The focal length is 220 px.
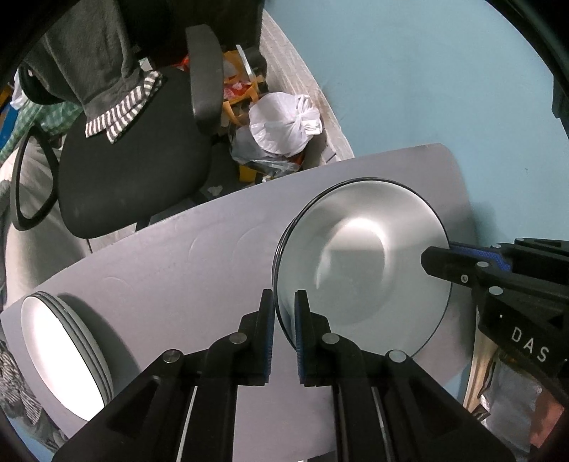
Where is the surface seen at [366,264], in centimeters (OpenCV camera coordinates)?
(5.8, 1.8, 14.7)

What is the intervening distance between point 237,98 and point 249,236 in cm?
57.9

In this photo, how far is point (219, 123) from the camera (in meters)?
0.267

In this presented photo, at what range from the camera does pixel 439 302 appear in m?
0.106

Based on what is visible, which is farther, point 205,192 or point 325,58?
point 205,192

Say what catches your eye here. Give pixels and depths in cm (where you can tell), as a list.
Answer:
- grey table (185, 270): 18.0 cm
- white tied bag (281, 124): 51.3 cm
- blue wall (427, 71)
- black office chair (132, 178): 36.5 cm

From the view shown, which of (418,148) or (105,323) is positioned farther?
(418,148)

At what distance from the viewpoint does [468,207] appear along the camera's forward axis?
0.728 feet

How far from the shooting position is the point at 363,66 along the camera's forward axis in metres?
0.294

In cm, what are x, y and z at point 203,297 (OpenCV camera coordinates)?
(-7.2, 5.2, 18.2)

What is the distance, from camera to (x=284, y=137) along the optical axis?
53.4cm

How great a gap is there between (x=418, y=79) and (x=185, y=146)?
0.431 m

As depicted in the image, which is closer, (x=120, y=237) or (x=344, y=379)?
(x=344, y=379)

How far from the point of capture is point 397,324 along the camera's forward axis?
123mm

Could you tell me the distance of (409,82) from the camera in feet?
0.743

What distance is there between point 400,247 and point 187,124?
0.443m

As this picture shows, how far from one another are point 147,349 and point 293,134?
548 mm

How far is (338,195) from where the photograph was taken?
117 mm
